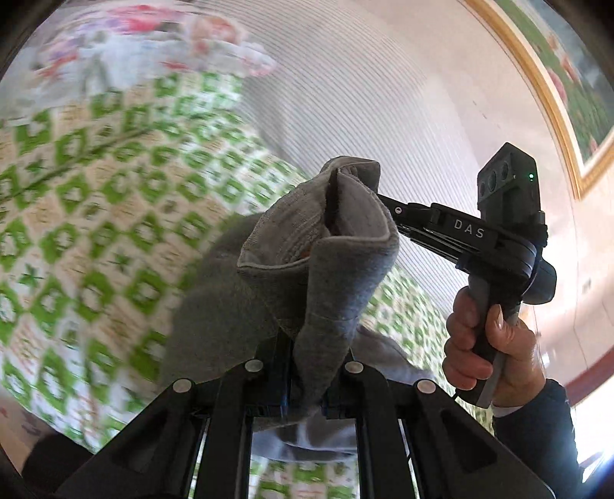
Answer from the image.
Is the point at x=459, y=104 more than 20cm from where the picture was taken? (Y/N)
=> Y
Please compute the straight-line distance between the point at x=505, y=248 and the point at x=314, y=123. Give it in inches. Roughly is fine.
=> 18in
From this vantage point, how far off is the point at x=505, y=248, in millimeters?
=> 105mm
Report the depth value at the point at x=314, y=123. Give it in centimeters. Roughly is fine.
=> 44cm
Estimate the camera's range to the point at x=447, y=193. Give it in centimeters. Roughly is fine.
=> 48cm
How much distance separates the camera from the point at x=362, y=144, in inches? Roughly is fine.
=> 18in
